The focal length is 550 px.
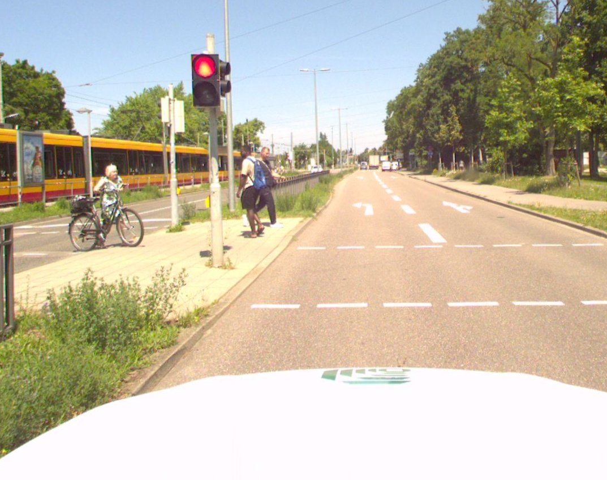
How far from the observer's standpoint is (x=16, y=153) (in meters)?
19.9

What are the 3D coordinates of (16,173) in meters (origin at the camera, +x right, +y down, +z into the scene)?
(-9.82, -2.38, 20.03)

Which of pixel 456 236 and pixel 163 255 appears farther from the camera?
pixel 456 236

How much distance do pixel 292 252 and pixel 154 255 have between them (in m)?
2.22

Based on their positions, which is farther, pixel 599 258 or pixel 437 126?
pixel 437 126

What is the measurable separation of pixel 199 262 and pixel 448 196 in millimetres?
17653

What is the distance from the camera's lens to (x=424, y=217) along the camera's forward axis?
14.7 metres

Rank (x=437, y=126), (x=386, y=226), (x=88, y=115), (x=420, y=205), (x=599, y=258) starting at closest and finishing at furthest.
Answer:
(x=599, y=258)
(x=386, y=226)
(x=420, y=205)
(x=88, y=115)
(x=437, y=126)

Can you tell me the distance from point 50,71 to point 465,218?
76.7 metres

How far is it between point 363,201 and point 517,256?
13.3 m

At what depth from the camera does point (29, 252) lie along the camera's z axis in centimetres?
1161

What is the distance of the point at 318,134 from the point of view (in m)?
41.2

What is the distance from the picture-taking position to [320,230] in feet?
41.2

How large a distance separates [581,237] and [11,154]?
22.3 meters

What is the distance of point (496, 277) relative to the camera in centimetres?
699

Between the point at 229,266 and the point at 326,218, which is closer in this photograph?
the point at 229,266

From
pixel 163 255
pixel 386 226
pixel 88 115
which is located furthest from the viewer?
pixel 88 115

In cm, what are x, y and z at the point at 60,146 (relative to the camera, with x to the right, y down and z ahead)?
(-1140, -447, 2704)

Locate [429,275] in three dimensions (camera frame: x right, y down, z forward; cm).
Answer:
(172, 46, 734)

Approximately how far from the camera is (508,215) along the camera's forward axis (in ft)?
47.9

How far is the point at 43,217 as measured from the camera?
19843 mm

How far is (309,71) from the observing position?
40.9m

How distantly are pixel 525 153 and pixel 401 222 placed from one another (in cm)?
3080
